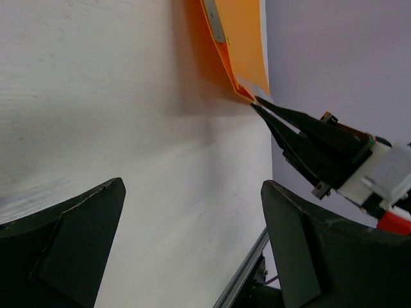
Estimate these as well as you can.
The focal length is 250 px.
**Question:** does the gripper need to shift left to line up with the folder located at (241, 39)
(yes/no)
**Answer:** no

